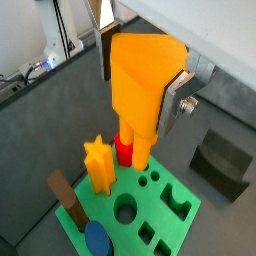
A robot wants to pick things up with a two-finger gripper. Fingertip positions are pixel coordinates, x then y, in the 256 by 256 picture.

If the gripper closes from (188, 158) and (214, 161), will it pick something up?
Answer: Yes

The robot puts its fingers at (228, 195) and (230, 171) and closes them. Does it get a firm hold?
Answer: Yes

